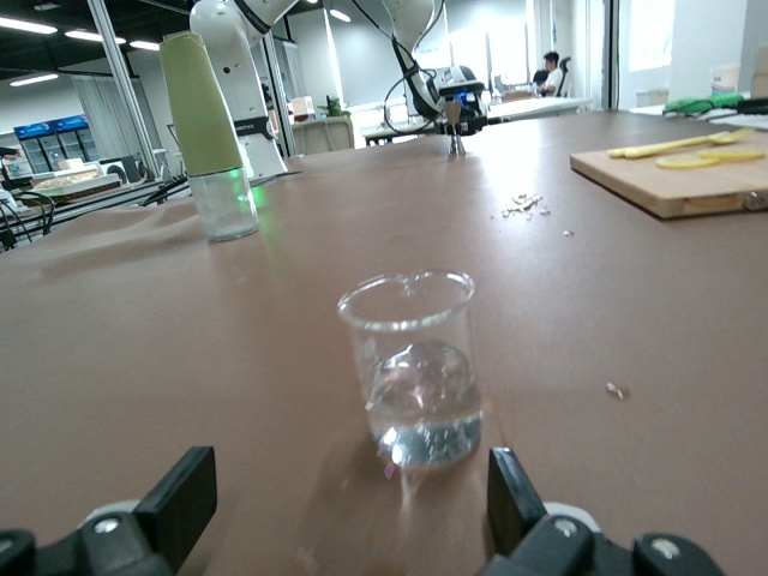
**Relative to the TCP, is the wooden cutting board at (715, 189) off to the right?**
Yep

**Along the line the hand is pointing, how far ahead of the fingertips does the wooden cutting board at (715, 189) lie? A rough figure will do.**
9 in more.

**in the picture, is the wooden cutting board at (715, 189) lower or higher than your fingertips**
The wooden cutting board at (715, 189) is higher in the picture.

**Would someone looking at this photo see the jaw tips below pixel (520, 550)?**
Nope.

